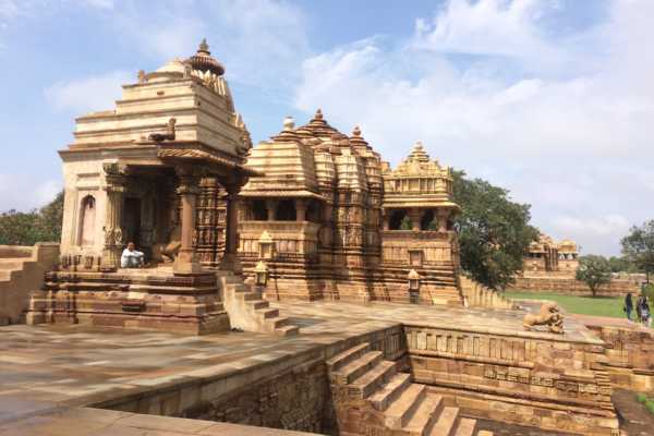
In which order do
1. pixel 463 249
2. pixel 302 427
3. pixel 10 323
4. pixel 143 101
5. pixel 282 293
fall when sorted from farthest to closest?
1. pixel 463 249
2. pixel 282 293
3. pixel 143 101
4. pixel 10 323
5. pixel 302 427

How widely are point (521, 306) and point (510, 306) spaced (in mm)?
2631

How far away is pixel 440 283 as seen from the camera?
75.4 ft

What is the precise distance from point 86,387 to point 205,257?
15.5m

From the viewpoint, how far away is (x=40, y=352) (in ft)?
24.0

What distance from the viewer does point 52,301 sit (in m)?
11.0

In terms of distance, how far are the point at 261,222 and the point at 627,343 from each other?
51.8 ft

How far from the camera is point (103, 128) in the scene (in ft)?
41.7

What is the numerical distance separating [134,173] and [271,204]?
1085 cm

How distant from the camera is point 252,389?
6516mm

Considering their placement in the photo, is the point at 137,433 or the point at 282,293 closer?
the point at 137,433

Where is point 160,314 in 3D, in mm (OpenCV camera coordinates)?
(-3500, 2031, 10367)

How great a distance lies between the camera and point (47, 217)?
139ft

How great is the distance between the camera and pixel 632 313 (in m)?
34.2

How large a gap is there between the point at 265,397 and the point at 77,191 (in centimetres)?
799

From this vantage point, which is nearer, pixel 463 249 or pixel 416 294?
pixel 416 294

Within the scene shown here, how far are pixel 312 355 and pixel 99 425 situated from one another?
15.8 feet

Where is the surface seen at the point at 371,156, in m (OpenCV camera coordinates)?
(2.42, -3.37, 26.95)

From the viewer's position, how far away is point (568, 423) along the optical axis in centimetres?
1218

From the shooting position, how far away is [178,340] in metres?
8.97

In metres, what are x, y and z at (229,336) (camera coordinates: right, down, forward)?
(-1.95, 2.37, 9.85)

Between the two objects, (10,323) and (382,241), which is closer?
(10,323)

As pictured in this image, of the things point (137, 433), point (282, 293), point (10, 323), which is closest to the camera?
point (137, 433)
